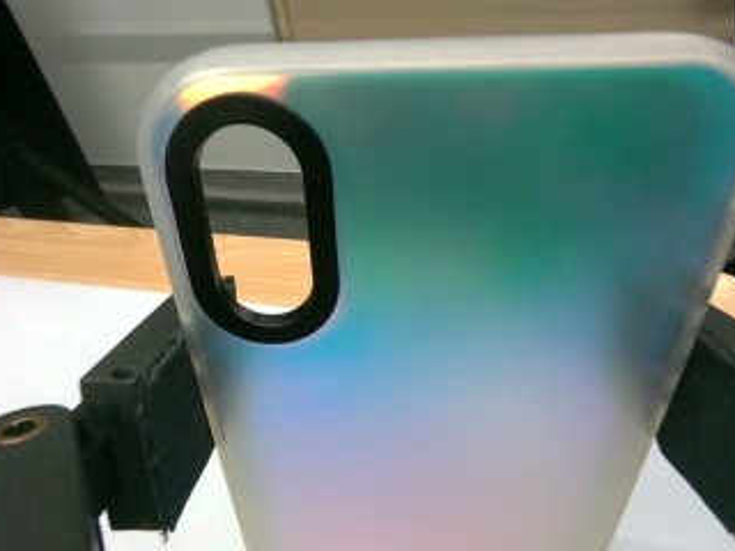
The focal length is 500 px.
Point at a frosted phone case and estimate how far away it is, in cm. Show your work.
Position in the image: (472, 320)
Endpoints: (177, 303), (712, 289)
Apparent size = sqrt((712 - 177)^2 + (303 - 289)^2) = 535 px
Actual size ≈ 6.8 cm
Depth = focal length * actual size / apparent size = 500 * 6.8 / 535 = 6.4 cm
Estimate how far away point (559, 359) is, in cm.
6.7
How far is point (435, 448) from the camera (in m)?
0.076
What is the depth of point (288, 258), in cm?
42.5
